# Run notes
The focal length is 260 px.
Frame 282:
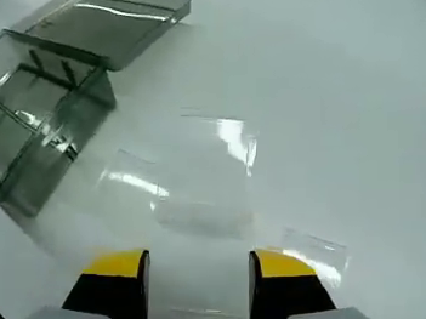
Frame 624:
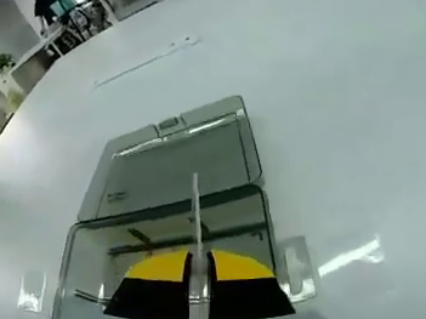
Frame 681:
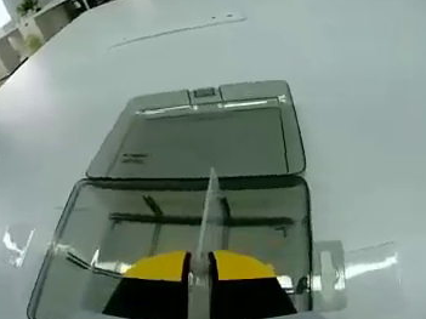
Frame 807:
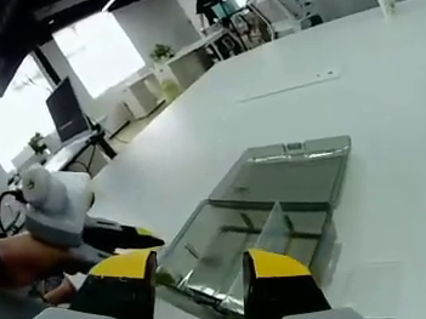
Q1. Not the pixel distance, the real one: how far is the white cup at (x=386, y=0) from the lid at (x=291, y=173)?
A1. 73.8 centimeters

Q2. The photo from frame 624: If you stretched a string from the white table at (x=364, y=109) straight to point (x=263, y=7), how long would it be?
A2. 36.7 centimeters

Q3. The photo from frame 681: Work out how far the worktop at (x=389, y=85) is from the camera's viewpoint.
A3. 23.6 centimeters

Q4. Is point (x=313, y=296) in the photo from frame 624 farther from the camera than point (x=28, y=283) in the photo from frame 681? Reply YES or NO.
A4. NO

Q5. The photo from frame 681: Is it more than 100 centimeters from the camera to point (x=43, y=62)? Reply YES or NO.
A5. NO

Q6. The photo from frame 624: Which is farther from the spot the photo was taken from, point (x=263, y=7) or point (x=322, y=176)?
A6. point (x=263, y=7)

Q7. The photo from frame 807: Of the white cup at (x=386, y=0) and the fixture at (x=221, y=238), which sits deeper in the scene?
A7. the white cup

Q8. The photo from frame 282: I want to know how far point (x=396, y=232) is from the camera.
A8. 15.1 centimeters

